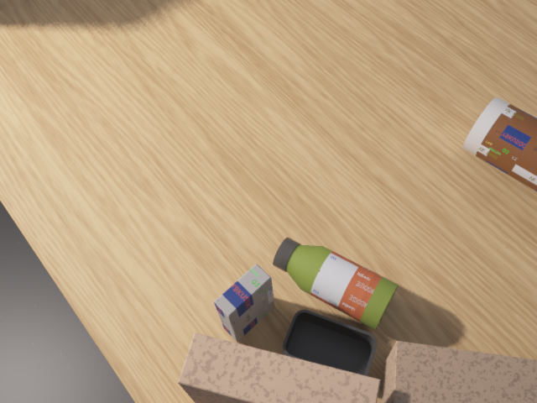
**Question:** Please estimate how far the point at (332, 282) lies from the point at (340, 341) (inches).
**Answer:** 2 inches.

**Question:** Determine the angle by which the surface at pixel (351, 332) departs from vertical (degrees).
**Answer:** 2 deg.

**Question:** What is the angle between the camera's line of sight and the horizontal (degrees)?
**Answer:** 60 deg.

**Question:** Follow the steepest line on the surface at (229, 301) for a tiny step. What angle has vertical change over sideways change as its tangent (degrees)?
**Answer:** 0 deg.

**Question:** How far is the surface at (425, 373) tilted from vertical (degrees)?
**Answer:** 90 deg.

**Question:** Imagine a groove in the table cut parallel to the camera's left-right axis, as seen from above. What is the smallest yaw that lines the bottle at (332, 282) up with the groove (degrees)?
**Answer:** 31 deg.

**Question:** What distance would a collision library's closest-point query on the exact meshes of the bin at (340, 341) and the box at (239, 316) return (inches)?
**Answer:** 1 inch.

